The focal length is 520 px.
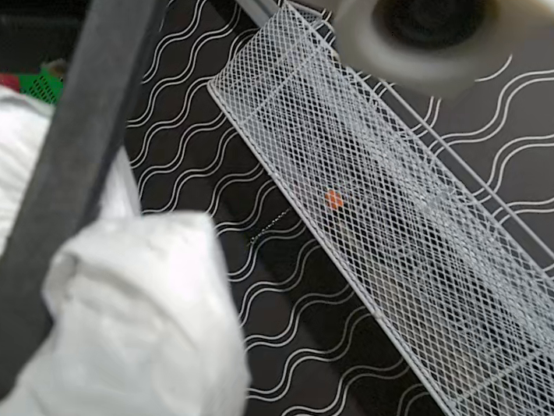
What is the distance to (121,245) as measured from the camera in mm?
64

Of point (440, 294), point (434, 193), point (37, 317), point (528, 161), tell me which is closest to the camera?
point (37, 317)

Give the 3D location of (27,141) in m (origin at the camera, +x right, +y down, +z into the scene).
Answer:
(-0.039, -0.010, 0.074)

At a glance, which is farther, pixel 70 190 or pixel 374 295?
pixel 374 295

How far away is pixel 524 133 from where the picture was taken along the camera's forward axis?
576 mm

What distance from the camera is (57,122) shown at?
0.067 meters

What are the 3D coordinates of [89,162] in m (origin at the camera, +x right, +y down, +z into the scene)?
(-0.026, -0.006, 0.068)

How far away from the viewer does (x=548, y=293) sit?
54.9 centimetres

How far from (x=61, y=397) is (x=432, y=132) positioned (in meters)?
0.572

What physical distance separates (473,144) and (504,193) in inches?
2.02

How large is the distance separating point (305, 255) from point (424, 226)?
0.458 ft

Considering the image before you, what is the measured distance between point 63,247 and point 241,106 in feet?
1.476

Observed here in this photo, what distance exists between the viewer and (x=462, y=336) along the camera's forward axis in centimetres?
43.1

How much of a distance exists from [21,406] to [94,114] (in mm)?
37

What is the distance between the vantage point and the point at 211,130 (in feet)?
2.238

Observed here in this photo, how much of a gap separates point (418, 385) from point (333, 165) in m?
0.231

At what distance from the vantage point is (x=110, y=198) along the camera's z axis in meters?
0.075

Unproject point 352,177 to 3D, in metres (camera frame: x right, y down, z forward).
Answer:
(0.058, -0.025, 0.488)

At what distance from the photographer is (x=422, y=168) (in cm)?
54.0

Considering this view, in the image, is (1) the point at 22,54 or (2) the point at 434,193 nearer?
(1) the point at 22,54

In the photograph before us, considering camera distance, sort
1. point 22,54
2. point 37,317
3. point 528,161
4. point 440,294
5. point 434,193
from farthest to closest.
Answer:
point 528,161 → point 434,193 → point 440,294 → point 22,54 → point 37,317

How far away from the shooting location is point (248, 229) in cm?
65.0
